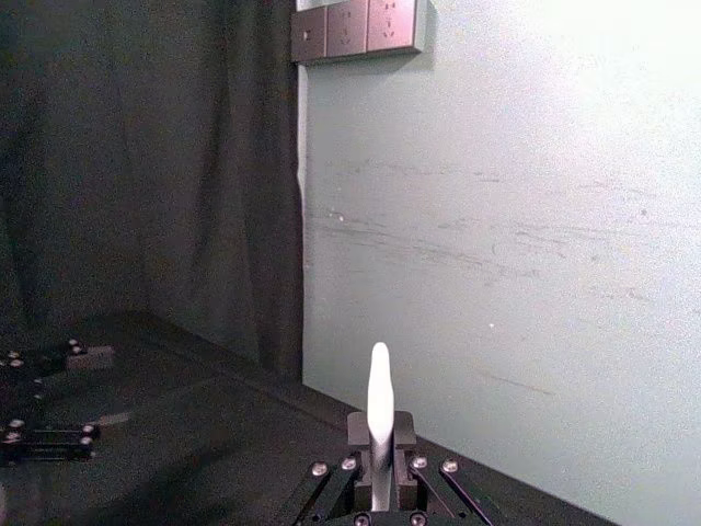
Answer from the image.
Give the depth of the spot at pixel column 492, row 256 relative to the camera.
70.6 centimeters
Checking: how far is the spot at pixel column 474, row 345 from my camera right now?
74.9 centimeters
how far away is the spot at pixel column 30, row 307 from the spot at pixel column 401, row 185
66.6 centimeters
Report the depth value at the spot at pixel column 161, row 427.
47.2 centimeters
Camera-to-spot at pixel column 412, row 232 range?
78.3 centimeters
